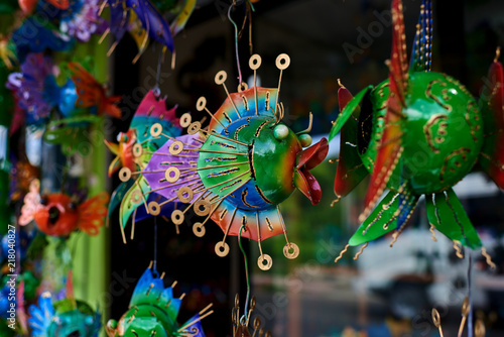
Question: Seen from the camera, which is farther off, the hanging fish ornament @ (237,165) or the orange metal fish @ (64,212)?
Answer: orange metal fish

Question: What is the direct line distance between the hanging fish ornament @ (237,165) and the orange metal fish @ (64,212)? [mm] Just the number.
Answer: 562

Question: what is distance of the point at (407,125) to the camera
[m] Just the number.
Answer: 0.686

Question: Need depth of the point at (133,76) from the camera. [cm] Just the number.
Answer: 167.5

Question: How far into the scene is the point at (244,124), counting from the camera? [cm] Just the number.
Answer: 80.8

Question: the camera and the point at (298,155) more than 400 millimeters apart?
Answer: yep

